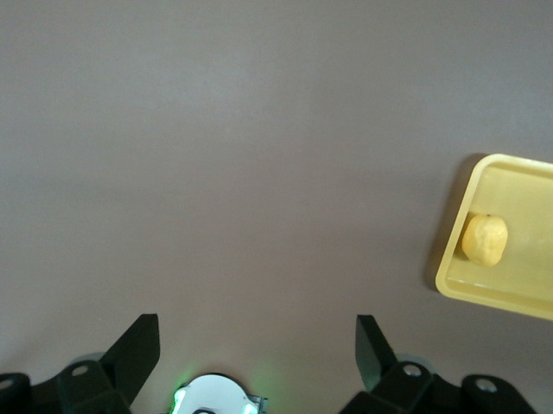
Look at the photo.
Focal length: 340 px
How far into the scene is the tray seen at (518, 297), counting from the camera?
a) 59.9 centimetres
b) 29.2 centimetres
a
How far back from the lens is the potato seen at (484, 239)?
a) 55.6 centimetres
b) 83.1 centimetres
a
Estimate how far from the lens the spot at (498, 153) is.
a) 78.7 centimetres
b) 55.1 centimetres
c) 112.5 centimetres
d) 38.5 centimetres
b
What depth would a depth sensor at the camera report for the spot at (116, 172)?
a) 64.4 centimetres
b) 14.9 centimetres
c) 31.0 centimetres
a
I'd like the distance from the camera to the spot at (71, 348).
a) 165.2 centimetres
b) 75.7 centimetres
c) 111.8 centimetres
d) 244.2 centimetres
b
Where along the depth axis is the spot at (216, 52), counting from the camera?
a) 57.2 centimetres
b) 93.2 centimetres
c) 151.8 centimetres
a
